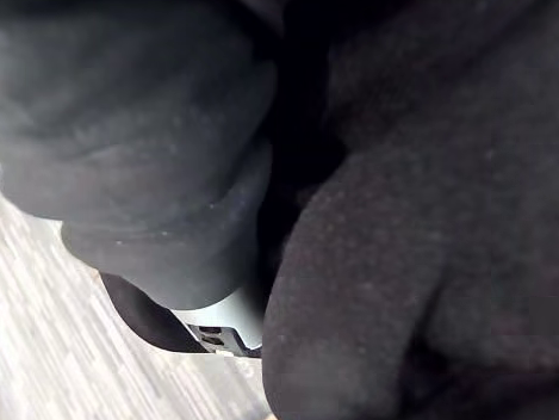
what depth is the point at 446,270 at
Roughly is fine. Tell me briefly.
The estimated depth of the point at 446,270 from the camera is 6 cm.
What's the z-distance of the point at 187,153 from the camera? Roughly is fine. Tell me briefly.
The estimated depth of the point at 187,153 from the camera is 6 cm.
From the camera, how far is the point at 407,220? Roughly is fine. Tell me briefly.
The point at 407,220 appears at a camera distance of 6 cm.
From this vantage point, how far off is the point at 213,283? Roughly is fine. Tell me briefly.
The distance between the lens and the point at 213,283 is 8 cm.
